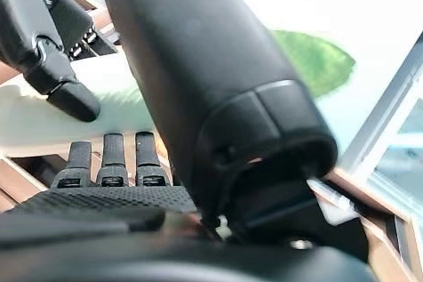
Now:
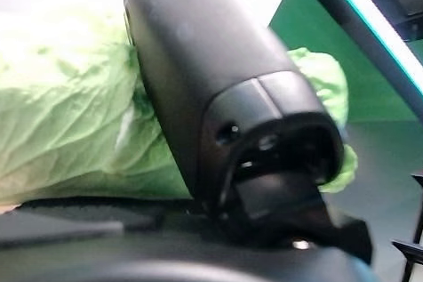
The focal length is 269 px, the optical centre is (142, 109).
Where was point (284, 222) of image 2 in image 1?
on the gripper
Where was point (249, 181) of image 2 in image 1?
on the gripper
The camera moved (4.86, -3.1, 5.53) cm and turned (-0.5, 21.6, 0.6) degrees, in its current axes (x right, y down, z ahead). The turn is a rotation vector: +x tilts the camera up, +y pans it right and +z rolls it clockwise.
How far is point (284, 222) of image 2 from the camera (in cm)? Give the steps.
In image 1: it moves with the camera, so can't triangulate
Estimated depth: about 5.6 cm
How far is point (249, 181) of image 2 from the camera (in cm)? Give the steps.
In image 1: it moves with the camera, so can't triangulate
Estimated depth: about 6.0 cm
